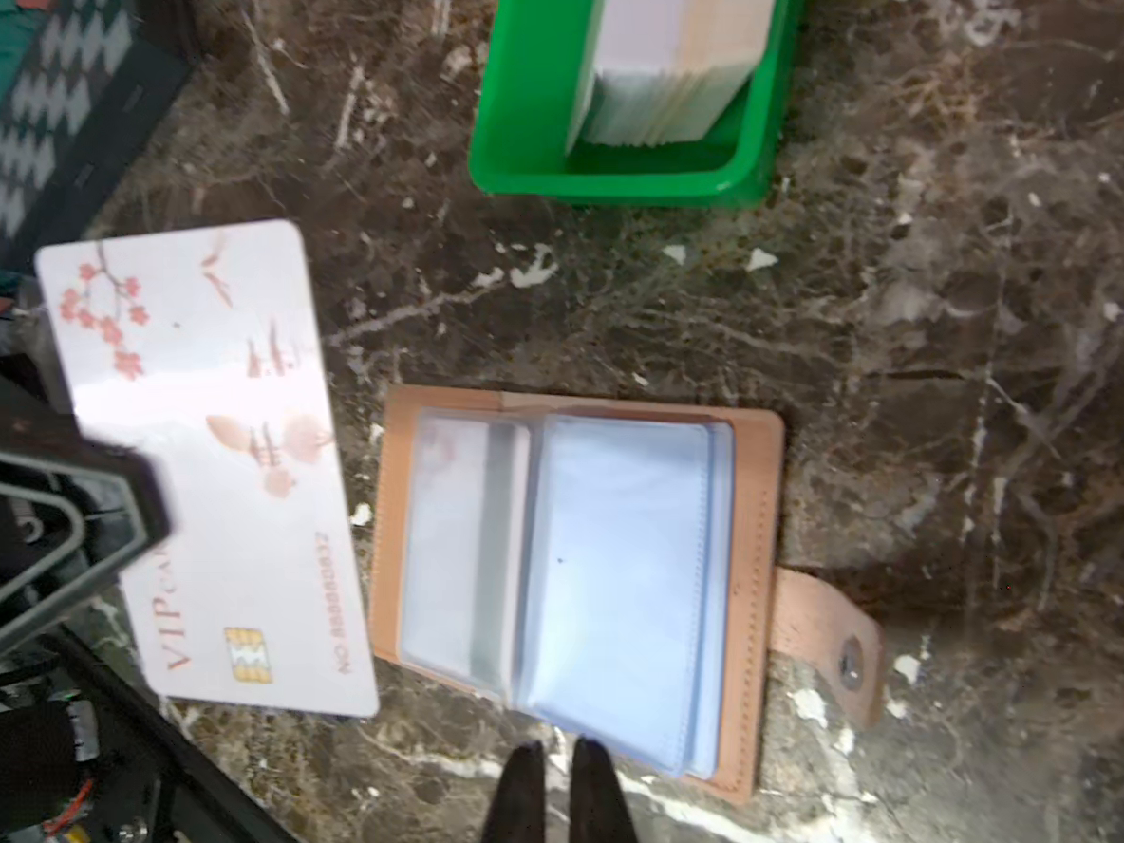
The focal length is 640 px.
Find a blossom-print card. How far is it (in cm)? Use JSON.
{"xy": [180, 317], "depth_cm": 11.1}
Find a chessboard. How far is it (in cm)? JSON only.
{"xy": [110, 56], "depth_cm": 38.9}
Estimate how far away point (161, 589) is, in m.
0.129
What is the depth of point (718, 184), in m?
0.160
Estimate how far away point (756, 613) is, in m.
0.180
